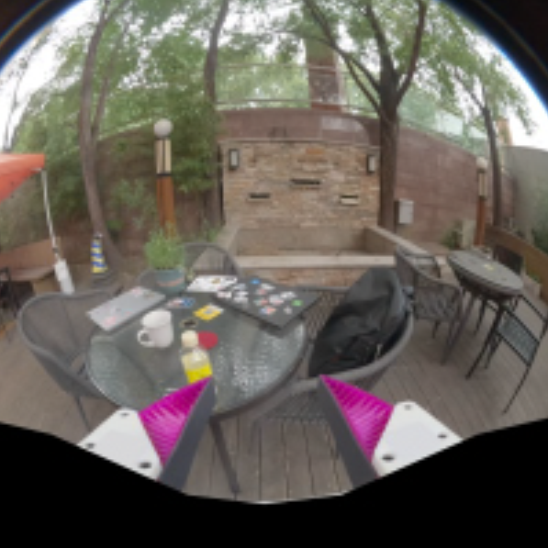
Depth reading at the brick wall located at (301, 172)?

3.45 m

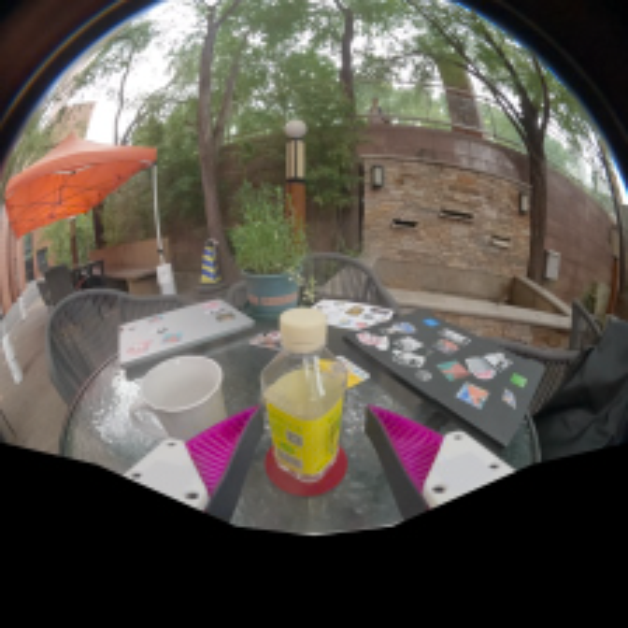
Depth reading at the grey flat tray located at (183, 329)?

0.49 m

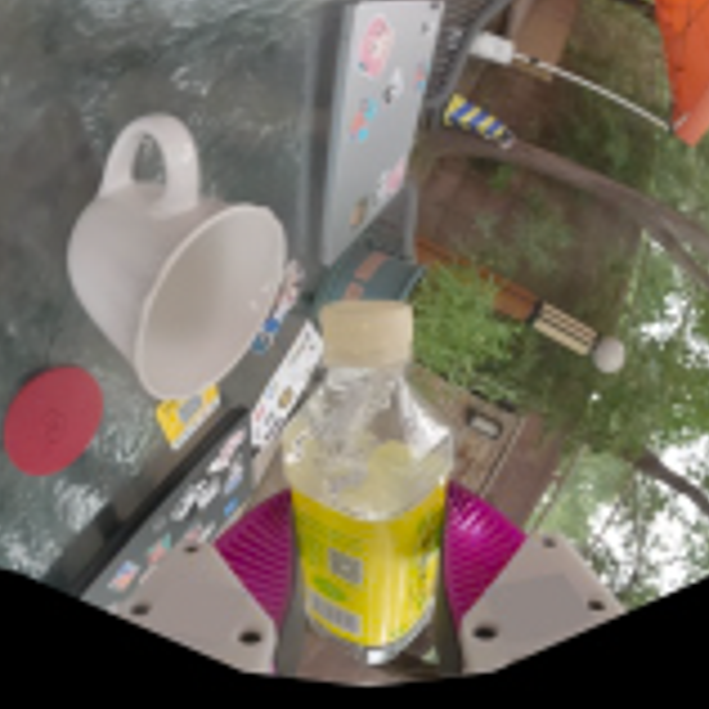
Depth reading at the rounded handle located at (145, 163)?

0.19 m

